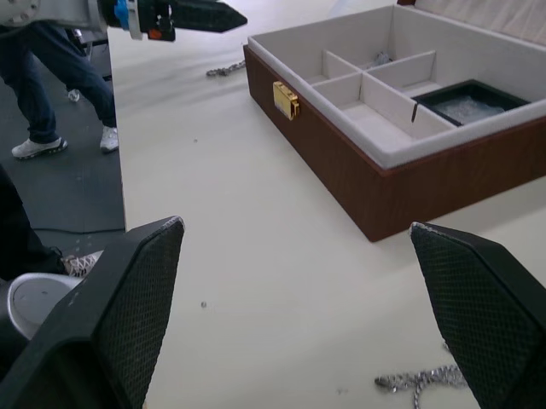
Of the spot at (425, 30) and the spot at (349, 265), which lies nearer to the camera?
the spot at (349, 265)
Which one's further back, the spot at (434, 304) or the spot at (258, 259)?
the spot at (258, 259)
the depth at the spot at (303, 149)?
24.8cm
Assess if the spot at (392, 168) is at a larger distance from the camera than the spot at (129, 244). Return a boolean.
true
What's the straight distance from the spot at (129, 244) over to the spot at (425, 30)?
34.2cm
